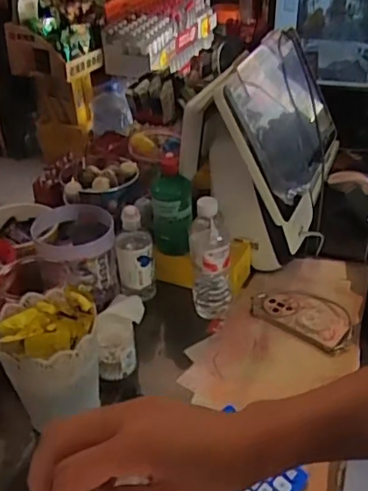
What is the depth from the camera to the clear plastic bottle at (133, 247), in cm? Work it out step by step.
Opposite edges: (131, 204), (138, 296)
Real size across the line of sight: about 16.2 cm
Size in the image = sqrt((138 - 131)^2 + (296 - 204)^2) = 92 px
Focal length: about 560 px
Distance from the camera = focal length * real size / size in the image = 560 * 16.2 / 92 = 98.6 cm
